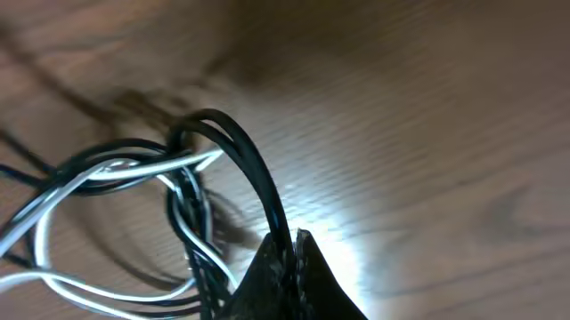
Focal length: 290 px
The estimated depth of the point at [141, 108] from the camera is 17 centimeters.
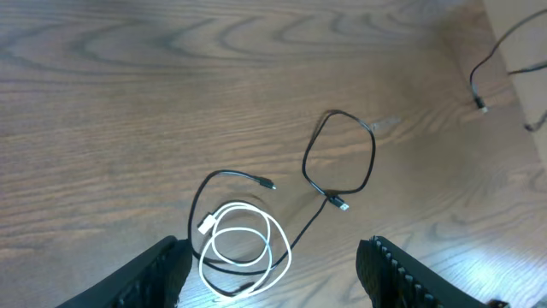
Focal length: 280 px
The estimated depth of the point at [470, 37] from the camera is 74 centimeters.
